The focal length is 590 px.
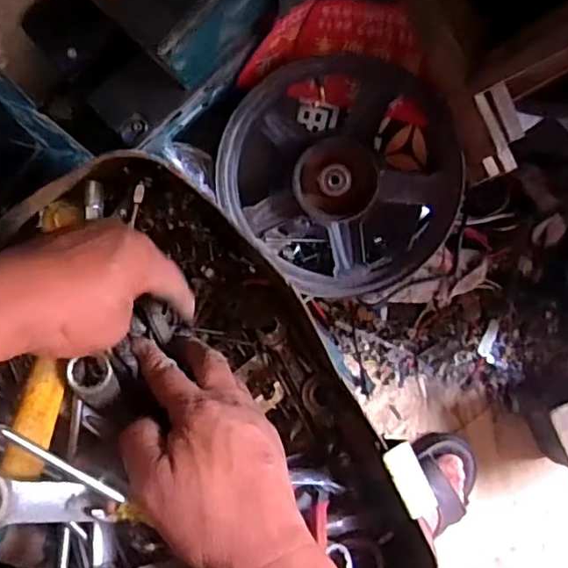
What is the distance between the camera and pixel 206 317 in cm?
48.9

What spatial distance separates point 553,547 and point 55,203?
1.02m

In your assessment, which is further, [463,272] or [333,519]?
[463,272]

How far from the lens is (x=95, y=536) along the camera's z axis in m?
0.37

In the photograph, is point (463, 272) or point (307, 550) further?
point (463, 272)

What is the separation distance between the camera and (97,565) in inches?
14.36

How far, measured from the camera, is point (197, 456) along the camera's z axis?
0.34 metres

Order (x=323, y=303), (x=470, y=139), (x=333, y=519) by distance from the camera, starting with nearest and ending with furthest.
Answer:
(x=333, y=519), (x=470, y=139), (x=323, y=303)

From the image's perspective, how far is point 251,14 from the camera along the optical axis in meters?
0.53

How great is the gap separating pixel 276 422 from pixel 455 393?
23.40 inches

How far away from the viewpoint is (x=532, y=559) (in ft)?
3.50

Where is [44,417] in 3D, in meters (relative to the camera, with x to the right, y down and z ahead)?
(-0.152, 0.084, 0.369)

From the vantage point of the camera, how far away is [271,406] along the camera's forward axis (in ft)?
1.64

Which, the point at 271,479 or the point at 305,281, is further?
the point at 305,281

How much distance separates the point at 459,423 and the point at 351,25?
2.260ft

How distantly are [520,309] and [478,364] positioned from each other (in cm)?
11.2

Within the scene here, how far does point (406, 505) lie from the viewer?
416 millimetres

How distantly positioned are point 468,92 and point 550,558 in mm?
870

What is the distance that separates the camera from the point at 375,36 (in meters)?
0.65

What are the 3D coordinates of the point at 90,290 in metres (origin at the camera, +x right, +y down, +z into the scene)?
(-0.106, 0.003, 0.315)

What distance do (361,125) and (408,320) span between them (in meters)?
0.41

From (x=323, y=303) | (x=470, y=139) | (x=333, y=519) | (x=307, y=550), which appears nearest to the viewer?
(x=307, y=550)

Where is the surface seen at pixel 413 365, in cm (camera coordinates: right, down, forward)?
(21.1, 13.2, 99.7)
